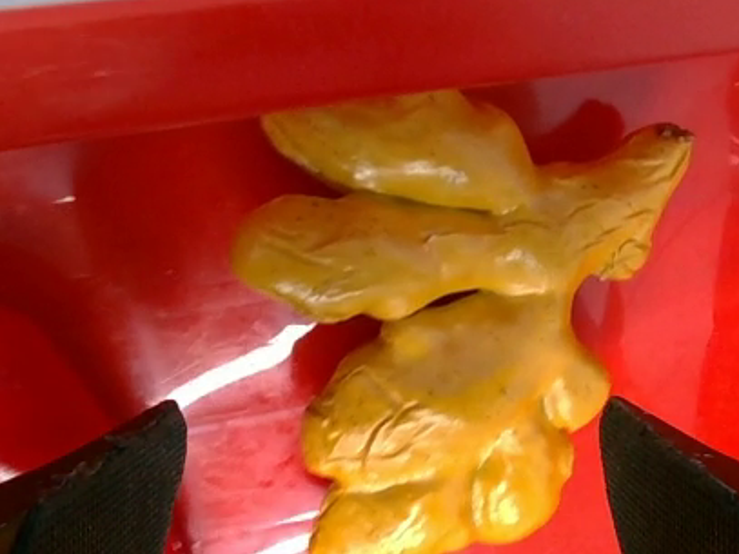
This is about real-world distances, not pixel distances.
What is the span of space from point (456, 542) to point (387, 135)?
0.10 meters

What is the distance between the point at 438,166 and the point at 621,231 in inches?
1.71

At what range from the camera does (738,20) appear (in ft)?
0.29

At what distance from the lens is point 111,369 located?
16.6cm

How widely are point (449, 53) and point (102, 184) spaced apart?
0.09 metres

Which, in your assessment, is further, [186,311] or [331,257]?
[186,311]

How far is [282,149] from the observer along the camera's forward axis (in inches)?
5.76

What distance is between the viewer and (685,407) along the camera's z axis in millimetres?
209

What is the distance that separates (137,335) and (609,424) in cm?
10.6

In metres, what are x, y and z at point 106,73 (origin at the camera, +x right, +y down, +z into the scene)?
(-0.028, -0.022, 0.079)

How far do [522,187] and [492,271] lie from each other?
0.72 inches

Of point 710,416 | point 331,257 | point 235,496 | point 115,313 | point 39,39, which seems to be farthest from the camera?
point 710,416

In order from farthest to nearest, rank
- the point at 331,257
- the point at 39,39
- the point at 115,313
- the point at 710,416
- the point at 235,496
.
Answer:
1. the point at 710,416
2. the point at 235,496
3. the point at 115,313
4. the point at 331,257
5. the point at 39,39

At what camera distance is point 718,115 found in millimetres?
172

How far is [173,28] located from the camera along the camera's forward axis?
0.257 feet

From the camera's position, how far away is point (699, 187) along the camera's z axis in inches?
7.06

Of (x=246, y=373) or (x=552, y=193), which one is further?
(x=246, y=373)

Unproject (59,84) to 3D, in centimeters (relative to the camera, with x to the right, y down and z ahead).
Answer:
(-3.3, -2.1, 7.8)

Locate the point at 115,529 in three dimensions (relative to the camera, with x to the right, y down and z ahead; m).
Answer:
(-0.040, 0.040, 0.110)

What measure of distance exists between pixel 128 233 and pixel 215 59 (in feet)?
0.27

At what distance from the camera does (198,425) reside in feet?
0.58

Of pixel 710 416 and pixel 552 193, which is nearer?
pixel 552 193

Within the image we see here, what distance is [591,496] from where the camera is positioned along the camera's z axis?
215 millimetres
